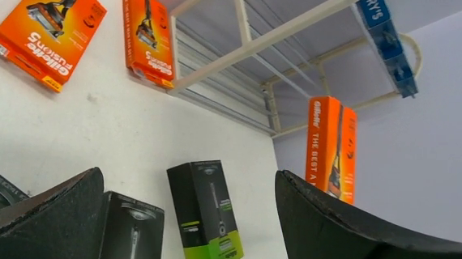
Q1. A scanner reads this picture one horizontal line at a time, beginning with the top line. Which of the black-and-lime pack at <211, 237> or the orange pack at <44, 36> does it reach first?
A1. the orange pack

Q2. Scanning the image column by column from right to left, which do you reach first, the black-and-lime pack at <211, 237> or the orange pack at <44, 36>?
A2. the black-and-lime pack

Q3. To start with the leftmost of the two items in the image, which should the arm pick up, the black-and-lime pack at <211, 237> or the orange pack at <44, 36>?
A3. the orange pack

